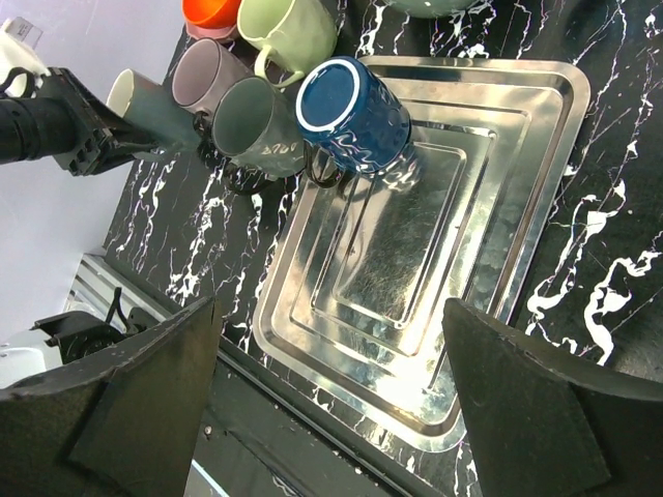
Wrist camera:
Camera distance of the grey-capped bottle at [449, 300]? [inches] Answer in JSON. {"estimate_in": null}
Give the depth of the steel tray at [518, 186] relative to the camera. [inches] Answer in JSON. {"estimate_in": 13.6}
